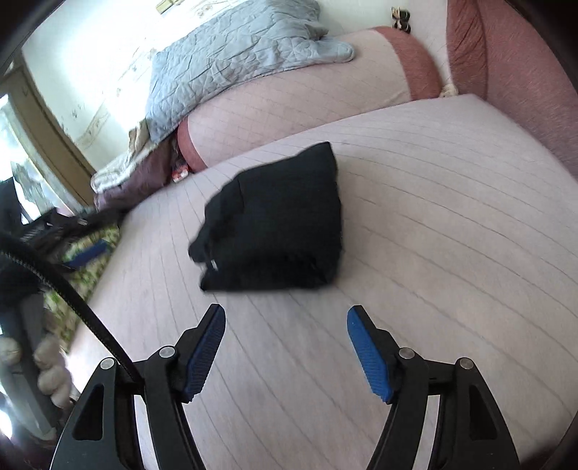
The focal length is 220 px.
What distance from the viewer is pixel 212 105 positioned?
1.705 feet

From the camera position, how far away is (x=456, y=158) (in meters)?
0.21

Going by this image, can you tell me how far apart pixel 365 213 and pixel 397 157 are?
0.385 ft

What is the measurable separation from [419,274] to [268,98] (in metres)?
0.53

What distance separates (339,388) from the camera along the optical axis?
5.33 inches

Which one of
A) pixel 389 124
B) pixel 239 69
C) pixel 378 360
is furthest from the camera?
pixel 239 69

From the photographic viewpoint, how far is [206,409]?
159 millimetres

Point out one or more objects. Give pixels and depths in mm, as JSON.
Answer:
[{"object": "pink mattress", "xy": [434, 235], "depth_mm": 175}]

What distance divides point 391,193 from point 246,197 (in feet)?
0.57

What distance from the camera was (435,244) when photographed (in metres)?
0.17

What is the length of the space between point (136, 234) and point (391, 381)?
691 mm

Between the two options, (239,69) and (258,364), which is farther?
(239,69)

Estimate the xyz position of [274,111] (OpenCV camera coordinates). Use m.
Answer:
(-0.029, -0.348, 0.487)

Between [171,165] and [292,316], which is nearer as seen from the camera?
[292,316]

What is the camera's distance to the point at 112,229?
0.59 m

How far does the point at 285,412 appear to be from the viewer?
0.14 m

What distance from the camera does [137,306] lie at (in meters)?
0.32

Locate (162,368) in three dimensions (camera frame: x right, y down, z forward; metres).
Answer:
(-0.045, 0.043, 0.063)
